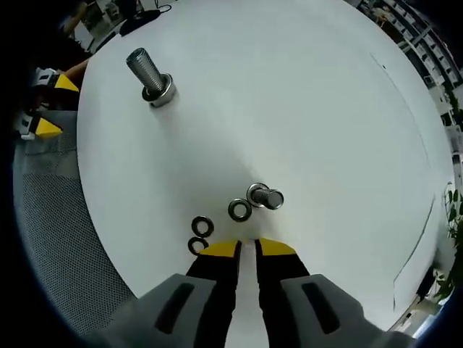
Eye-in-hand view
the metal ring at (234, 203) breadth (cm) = 2
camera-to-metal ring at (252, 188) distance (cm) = 13
